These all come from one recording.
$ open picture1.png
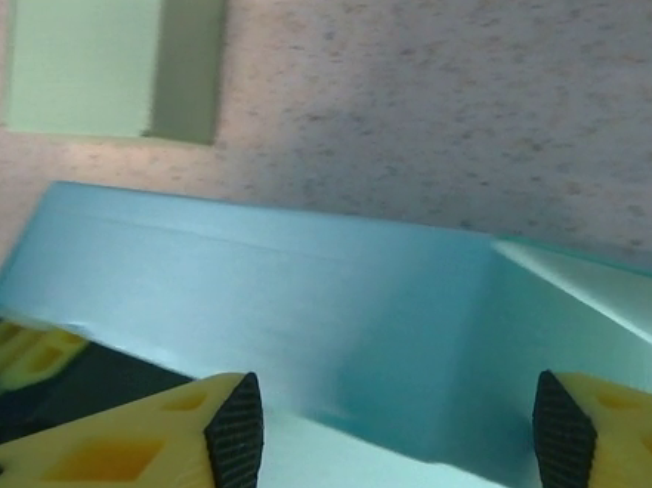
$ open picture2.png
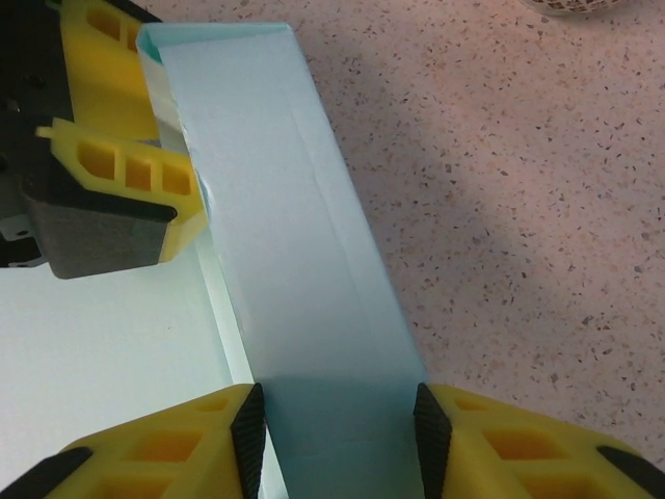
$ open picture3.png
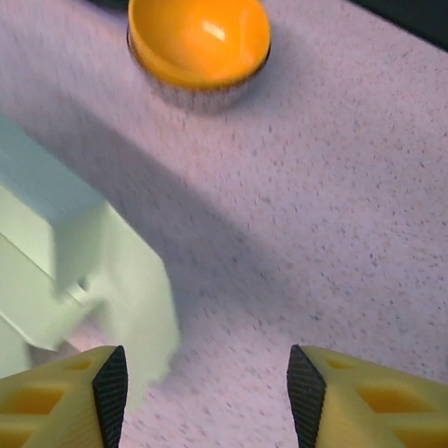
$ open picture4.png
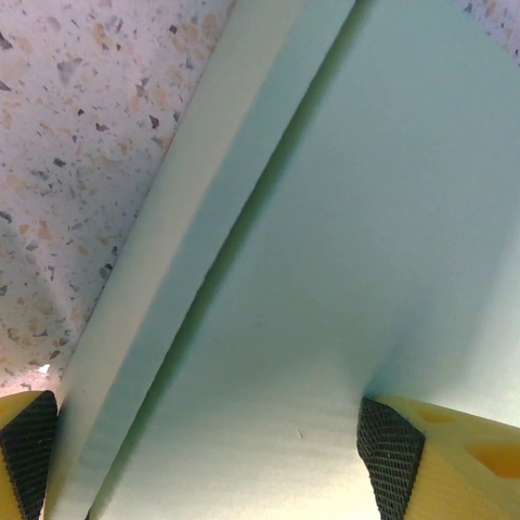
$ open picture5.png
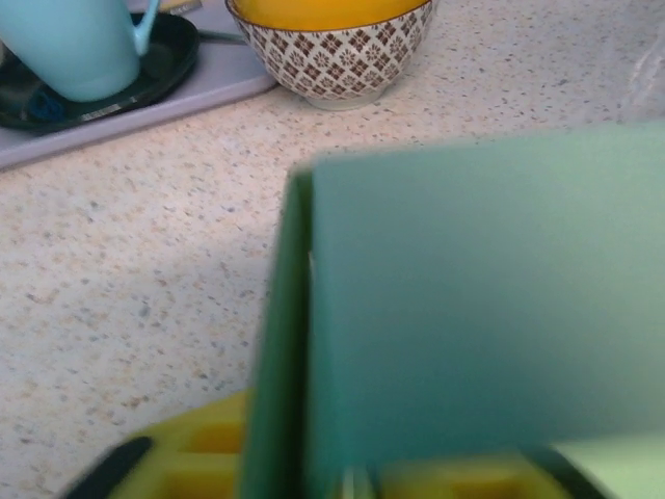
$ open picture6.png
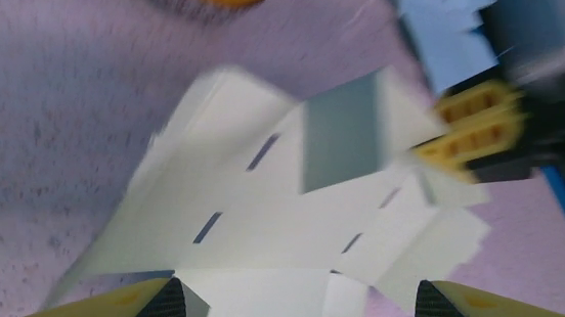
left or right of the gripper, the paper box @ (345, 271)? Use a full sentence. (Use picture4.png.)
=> Relative to the end effector, the paper box @ (345, 271) falls on the right.
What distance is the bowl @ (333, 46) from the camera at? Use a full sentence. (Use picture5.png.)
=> Looking through the camera, the bowl @ (333, 46) is about 7.2 in away.
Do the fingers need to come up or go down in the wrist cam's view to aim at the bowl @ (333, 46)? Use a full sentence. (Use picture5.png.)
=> For pointing at the bowl @ (333, 46), the required shift in the wrist image is up.
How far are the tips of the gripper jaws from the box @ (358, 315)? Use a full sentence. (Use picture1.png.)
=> The box @ (358, 315) lies roughly 0.7 in from the fingertips.
